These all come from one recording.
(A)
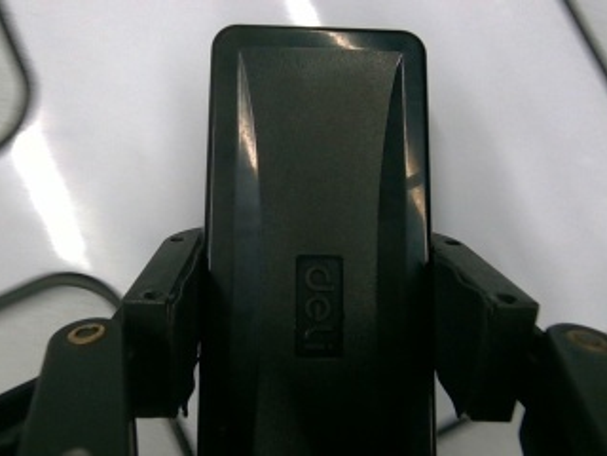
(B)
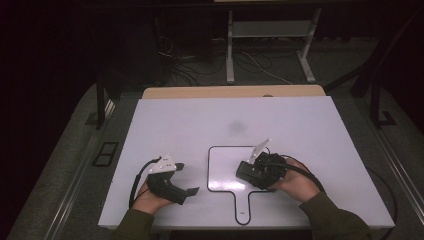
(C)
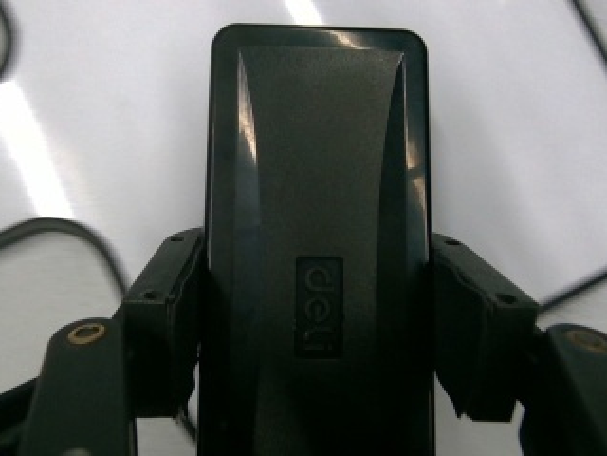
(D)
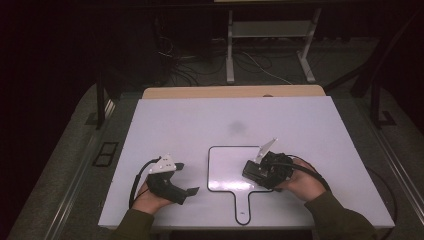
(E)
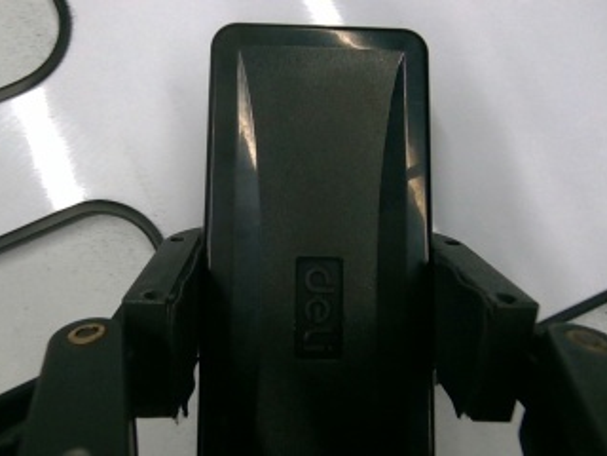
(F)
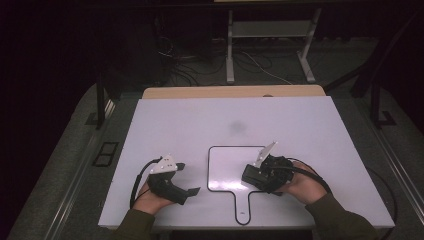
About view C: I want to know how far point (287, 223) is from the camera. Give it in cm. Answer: It's 7.7 cm away.
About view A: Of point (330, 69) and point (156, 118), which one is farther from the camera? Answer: Point (156, 118) is the more distant one.
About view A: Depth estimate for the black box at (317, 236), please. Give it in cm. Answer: Maybe 7.8 cm.
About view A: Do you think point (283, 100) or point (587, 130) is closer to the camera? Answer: Point (283, 100) is nearer.
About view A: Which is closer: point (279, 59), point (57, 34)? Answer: Point (279, 59) is closer.
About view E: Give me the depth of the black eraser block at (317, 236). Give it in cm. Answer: Its depth is about 7.6 cm.
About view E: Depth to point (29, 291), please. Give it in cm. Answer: It's roughly 10.8 cm from the lens.
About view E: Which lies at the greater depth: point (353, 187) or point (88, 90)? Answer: My answer is point (88, 90).
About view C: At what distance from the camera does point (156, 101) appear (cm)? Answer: The camera is 11.5 cm from point (156, 101).
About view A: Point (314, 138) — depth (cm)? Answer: Around 8.0 cm.
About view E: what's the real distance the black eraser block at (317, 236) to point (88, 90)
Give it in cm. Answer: Approximately 8.4 cm.
